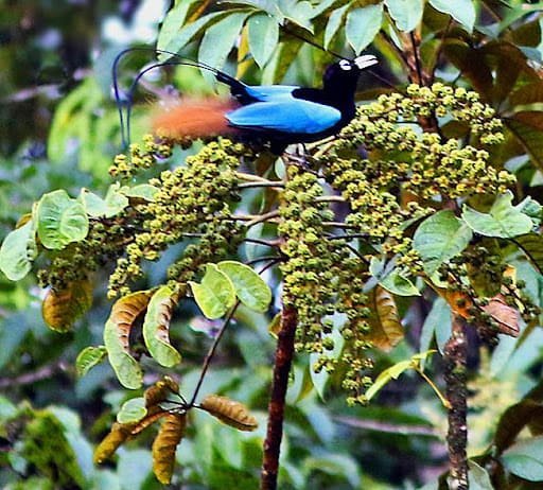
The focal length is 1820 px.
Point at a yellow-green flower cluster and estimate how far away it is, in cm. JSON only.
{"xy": [322, 282], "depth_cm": 256.6}
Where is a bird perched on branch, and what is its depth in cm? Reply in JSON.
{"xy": [264, 108], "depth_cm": 277.4}
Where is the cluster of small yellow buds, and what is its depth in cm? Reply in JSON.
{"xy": [185, 214], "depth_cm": 262.2}
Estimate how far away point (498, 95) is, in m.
3.229
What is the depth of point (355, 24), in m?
2.888
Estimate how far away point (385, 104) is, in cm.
272.3
